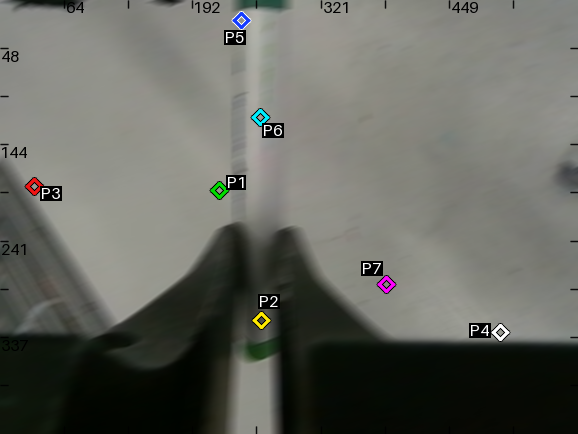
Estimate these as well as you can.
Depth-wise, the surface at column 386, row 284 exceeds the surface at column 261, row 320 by 11.7 cm.
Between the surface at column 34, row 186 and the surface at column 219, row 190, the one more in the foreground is the surface at column 219, row 190.
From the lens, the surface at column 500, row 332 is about 23.9 cm away.
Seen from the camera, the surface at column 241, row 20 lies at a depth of 12.8 cm.
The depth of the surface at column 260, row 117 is 13.2 cm.
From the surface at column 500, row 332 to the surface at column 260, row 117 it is 16.2 cm.
